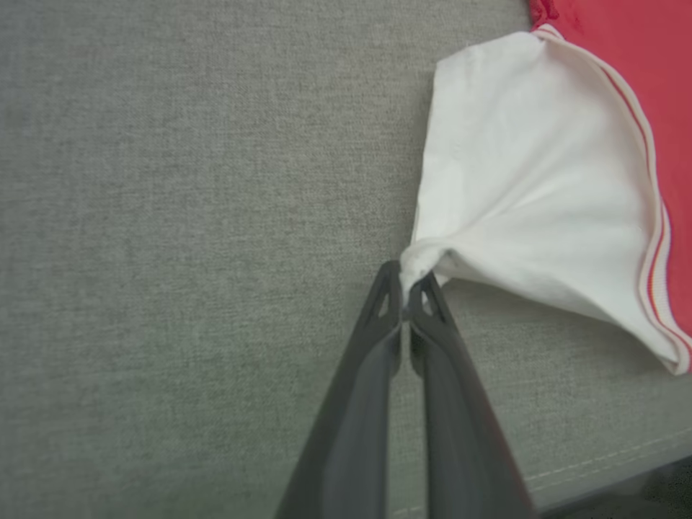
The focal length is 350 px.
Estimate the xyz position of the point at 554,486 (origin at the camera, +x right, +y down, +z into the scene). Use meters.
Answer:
(0.075, 0.082, 0.119)

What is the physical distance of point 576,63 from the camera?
138 millimetres

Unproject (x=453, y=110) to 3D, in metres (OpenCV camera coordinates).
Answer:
(0.042, -0.058, 0.132)

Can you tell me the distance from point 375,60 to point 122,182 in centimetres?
10.6

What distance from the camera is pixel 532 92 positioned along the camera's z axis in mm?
136

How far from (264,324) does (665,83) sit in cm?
22.4

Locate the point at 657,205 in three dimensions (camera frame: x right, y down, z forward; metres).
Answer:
(0.131, -0.023, 0.131)

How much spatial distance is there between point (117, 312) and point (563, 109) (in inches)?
7.12

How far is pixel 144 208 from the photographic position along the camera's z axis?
4.84 inches

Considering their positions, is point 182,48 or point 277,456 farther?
point 182,48

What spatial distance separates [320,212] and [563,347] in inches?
4.18

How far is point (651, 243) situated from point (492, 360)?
8.5cm

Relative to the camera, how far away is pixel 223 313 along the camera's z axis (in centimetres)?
11.9

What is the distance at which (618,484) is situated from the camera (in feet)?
0.396

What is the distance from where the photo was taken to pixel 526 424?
12.2 cm

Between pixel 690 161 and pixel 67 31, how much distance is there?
0.897ft

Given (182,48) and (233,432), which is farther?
(182,48)

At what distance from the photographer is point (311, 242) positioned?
0.125 metres

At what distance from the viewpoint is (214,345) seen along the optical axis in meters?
0.117

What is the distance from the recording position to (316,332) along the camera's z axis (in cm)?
12.0
